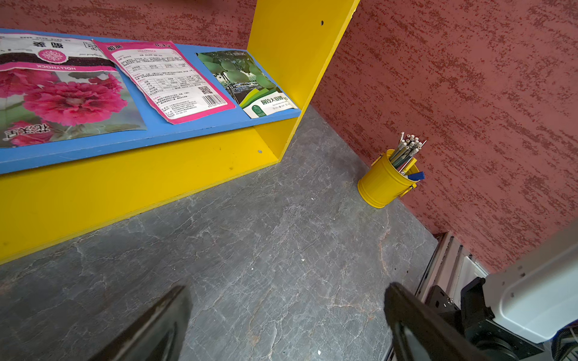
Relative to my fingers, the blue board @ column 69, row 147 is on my left.
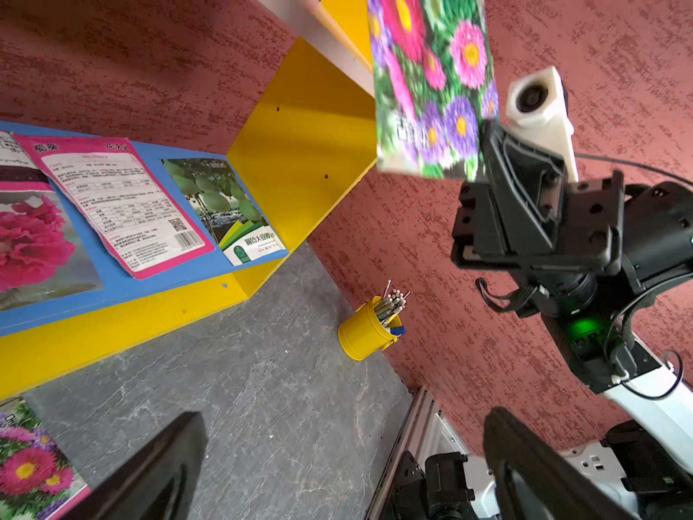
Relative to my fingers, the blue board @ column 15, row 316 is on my left.
